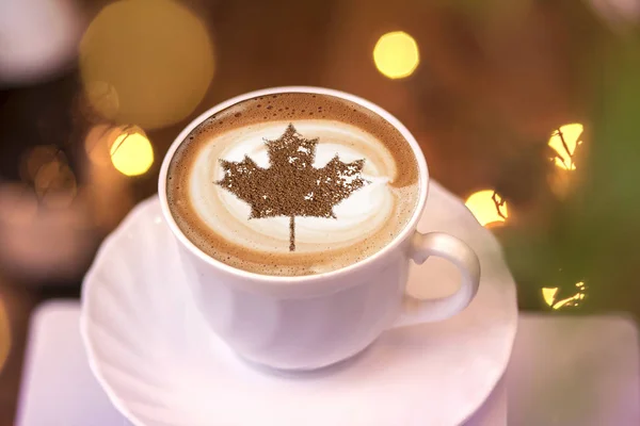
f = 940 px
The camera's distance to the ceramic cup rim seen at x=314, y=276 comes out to 303 millimetres.
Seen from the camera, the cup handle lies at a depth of 339 millimetres.
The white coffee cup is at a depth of 310 millimetres.
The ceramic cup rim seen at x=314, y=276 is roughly 90 millimetres across.
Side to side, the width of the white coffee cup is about 94 millimetres.
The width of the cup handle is 26 millimetres.
